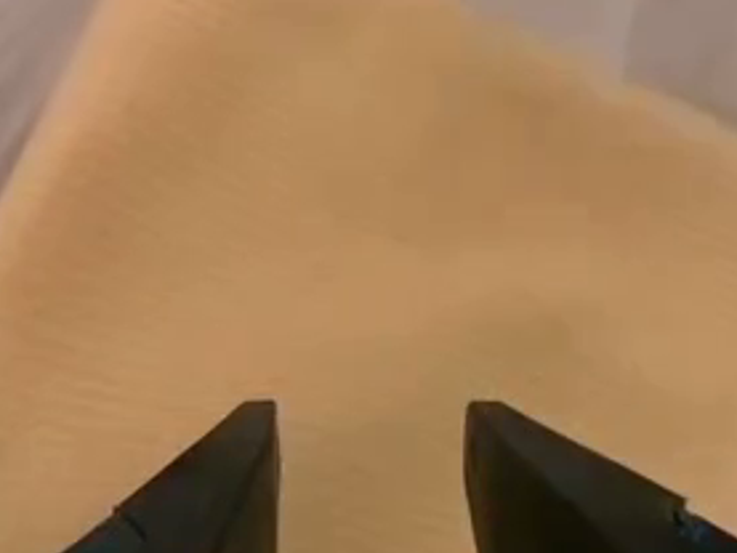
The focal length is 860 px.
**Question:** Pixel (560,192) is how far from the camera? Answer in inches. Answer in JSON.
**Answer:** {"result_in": 8.6}

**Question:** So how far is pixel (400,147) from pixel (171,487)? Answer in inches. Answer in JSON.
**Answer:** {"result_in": 5.3}

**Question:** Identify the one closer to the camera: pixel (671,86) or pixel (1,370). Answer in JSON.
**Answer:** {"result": "pixel (1,370)"}

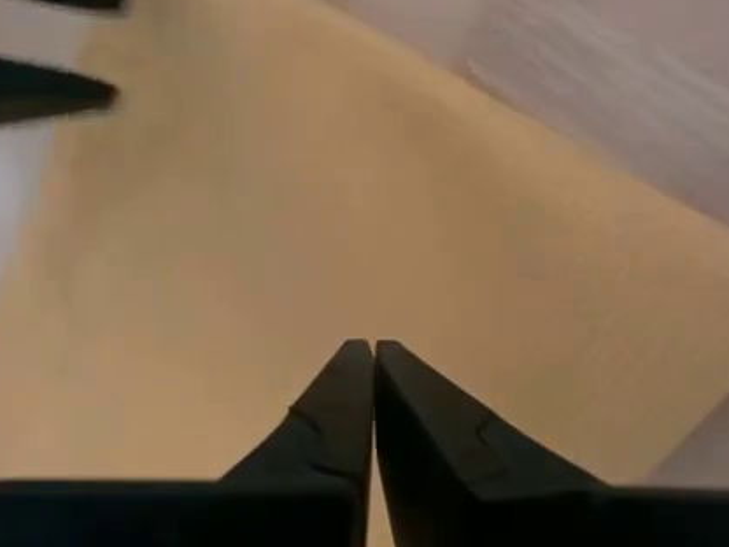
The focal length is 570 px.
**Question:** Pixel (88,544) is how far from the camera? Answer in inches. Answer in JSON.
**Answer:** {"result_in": 1.4}

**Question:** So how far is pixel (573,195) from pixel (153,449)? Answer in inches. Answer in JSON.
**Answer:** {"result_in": 7.2}

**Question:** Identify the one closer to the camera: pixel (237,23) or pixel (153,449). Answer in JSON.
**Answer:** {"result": "pixel (237,23)"}

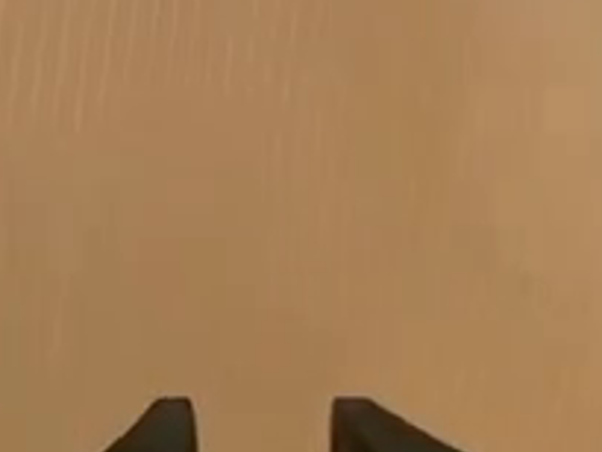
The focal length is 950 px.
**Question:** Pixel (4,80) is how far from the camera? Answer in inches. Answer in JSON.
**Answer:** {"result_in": 5.7}

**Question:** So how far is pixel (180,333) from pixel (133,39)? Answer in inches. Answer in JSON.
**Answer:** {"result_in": 1.9}

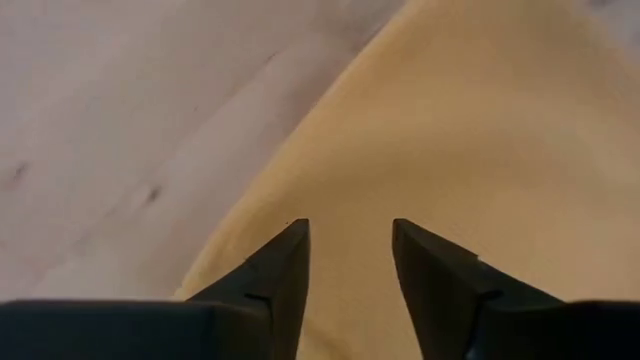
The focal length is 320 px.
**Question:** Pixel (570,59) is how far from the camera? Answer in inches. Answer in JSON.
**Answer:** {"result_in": 7.3}

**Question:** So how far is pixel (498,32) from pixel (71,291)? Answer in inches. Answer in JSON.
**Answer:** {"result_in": 9.6}

